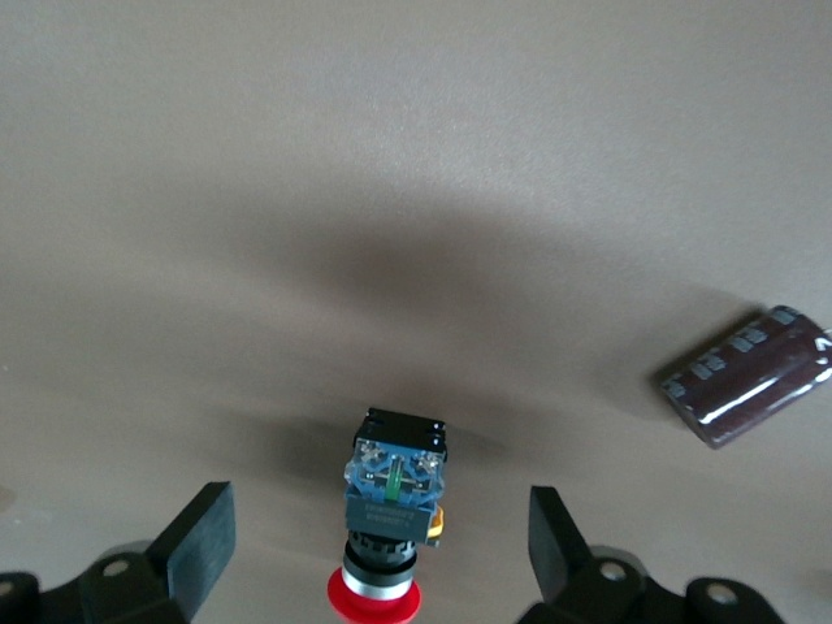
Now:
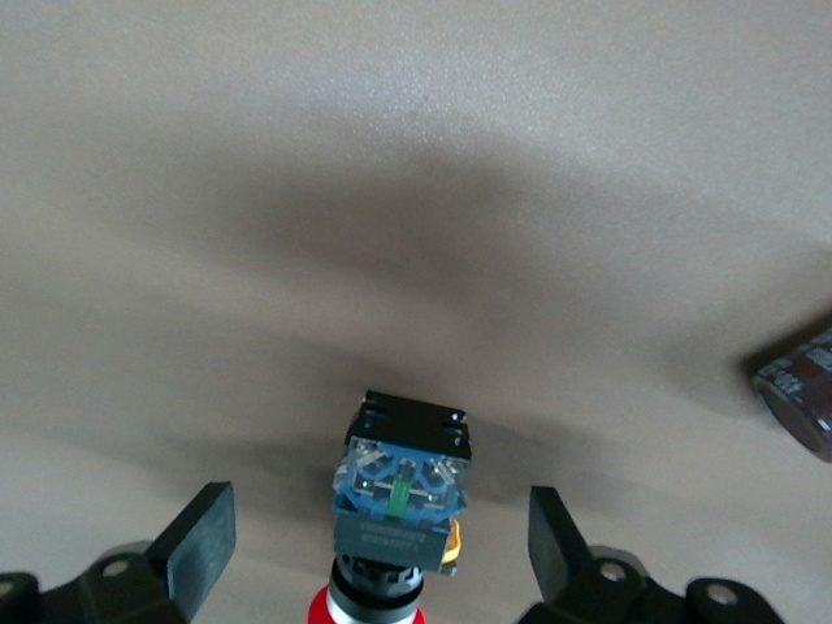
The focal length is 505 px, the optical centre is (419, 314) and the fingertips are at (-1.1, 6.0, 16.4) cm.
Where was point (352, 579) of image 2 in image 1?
[360, 551]
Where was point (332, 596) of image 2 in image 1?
[345, 566]
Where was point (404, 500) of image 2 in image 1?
[397, 486]
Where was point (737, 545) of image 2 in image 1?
[669, 525]
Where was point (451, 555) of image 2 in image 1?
[436, 531]
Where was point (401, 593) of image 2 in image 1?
[398, 561]
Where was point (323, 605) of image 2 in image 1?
[339, 575]
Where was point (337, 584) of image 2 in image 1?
[348, 556]
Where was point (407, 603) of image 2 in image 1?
[404, 570]
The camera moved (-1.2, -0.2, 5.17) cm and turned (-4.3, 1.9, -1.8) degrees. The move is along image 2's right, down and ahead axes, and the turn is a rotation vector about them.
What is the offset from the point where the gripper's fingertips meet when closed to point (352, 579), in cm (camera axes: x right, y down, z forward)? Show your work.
Match in image 1: (360, 551)
Lens distortion: small
Corrected for the turn = (360, 551) rotated by (4.3, -1.9, 1.8) degrees = (338, 505)
Parallax in y = 505 - 579 = -74 px
Pixels from centre = 505 - 314 = 191 px
Depth = (focal length · move down - pixels from centre · move ahead) / parallax = (505 · (-0.2) - 191 · 5.17) / (-74) = (-101 - 987.47) / (-74) = -1088.47 / (-74) = 14.7 cm
Right of the camera = (x - centre x) · depth / focal length = (352 - 419) · 14.7 / 505 = -2.0 cm
Down from the camera = (y - centre y) · depth / focal length = (579 - 314) · 14.7 / 505 = 7.7 cm
From the fingertips = (right, down, depth) - fingertips = (-2.0, 7.7, 14.7) - (-1.1, 6.0, 16.4) = (-0.9, 1.7, -1.7) cm
If I closed now, would that point be between the fingertips? maybe
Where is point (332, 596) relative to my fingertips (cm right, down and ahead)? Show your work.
Match in image 1: (345, 566)
Lens distortion: small
Corrected for the turn = (345, 566) rotated by (4.3, -1.9, 1.8) degrees = (323, 519)
Parallax in y = 519 - 596 = -77 px
Pixels from centre = 519 - 314 = 205 px
Depth = (focal length · move down - pixels from centre · move ahead) / parallax = (505 · (-0.2) - 205 · 5.17) / (-77) = (-101 - 1059.85) / (-77) = -1160.85 / (-77) = 15.1 cm
Right of the camera = (x - centre x) · depth / focal length = (332 - 419) · 15.1 / 505 = -2.6 cm
Down from the camera = (y - centre y) · depth / focal length = (596 - 314) · 15.1 / 505 = 8.4 cm
From the fingertips = (right, down, depth) - fingertips = (-2.6, 8.4, 15.1) - (-1.1, 6.0, 16.4) = (-1.5, 2.4, -1.3) cm
If I closed now, would that point be between the fingertips? no
